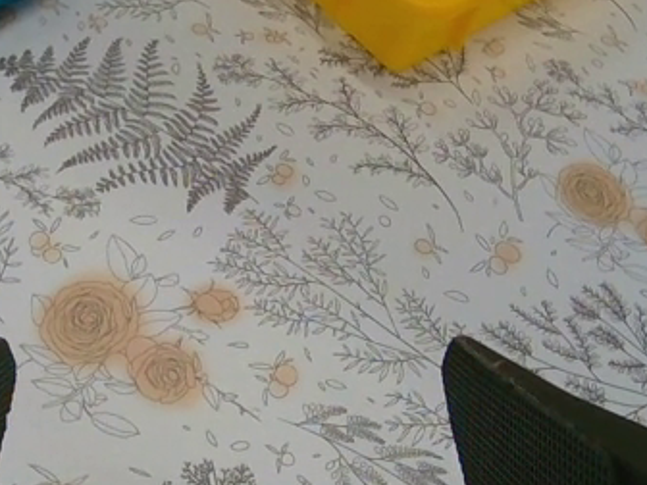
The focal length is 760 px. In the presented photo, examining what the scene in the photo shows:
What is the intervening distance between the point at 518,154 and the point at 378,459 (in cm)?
18.8

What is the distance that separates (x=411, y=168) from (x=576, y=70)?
5.26 inches

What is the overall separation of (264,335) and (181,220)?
70 mm

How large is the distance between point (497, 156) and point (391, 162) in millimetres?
58

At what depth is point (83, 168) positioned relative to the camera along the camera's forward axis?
362 mm

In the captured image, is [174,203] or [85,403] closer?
[85,403]

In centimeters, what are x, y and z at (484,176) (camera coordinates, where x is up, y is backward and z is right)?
(3.4, -40.6, 8.2)

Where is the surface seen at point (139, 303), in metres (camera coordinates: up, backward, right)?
(-0.027, -0.331, -0.082)

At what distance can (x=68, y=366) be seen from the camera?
30.9cm

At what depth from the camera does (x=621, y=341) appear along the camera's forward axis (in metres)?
0.37

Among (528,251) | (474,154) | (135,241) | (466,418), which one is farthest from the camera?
(474,154)

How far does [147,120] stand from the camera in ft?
1.26

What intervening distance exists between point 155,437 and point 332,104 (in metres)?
0.20

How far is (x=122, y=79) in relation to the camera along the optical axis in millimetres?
396

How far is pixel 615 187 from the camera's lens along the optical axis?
1.372 ft

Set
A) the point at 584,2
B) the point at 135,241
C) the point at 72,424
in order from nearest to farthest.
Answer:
the point at 72,424, the point at 135,241, the point at 584,2

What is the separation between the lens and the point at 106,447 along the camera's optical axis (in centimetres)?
29.6

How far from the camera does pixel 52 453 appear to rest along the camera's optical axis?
29.0 cm

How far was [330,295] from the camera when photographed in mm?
352

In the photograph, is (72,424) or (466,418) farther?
(72,424)

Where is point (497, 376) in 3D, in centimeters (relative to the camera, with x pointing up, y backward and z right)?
(-2.2, -12.6, 2.8)

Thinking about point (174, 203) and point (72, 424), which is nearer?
point (72, 424)

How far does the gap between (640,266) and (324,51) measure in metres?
0.20
